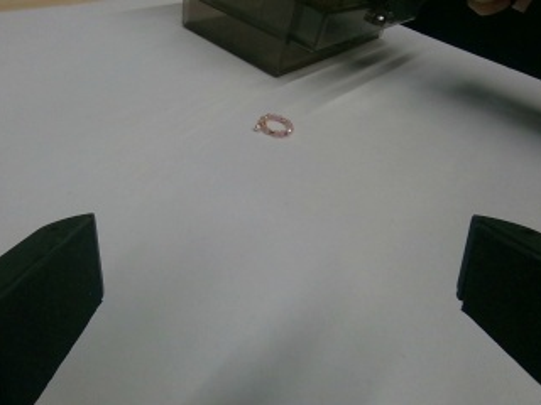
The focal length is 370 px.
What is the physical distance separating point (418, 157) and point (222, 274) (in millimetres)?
201

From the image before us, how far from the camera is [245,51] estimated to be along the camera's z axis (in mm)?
352

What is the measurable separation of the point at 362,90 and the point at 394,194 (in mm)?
150

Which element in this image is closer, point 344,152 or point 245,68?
point 344,152

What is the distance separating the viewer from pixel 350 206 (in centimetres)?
24.2

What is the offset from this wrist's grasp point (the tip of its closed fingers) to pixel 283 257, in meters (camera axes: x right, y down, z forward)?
(0.004, 0.022, 0.087)

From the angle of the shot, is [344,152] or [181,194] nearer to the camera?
[181,194]

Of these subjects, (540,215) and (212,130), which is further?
(540,215)

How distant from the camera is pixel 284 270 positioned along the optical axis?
19.5cm

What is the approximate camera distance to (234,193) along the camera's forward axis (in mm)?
226

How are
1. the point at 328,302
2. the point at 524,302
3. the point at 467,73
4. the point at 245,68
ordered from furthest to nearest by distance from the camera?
the point at 467,73, the point at 245,68, the point at 328,302, the point at 524,302

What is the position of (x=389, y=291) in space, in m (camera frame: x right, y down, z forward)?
(0.064, 0.048, 0.201)

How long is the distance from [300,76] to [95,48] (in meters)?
0.190

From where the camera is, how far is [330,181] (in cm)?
25.6

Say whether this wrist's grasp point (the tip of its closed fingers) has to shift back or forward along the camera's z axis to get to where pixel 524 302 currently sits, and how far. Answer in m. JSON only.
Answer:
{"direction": "back", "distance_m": 0.037}

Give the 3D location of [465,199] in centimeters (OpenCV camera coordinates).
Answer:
(14.3, -0.2, 27.9)

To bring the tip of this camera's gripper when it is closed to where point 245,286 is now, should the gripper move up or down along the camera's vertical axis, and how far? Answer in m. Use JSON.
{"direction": "down", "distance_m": 0.034}

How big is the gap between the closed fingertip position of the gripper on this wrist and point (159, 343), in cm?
8.2

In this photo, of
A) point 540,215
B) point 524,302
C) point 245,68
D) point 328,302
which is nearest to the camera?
point 524,302

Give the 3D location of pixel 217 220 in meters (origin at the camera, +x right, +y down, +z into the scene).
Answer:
(-0.031, 0.010, 0.208)

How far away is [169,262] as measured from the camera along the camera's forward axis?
181mm

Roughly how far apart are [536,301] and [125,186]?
194 mm

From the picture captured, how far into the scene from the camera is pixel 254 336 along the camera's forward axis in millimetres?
165

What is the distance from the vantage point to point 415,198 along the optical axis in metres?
0.265

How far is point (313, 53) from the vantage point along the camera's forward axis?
1.229ft

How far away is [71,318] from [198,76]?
27.9cm

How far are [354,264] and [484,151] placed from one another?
0.684 feet
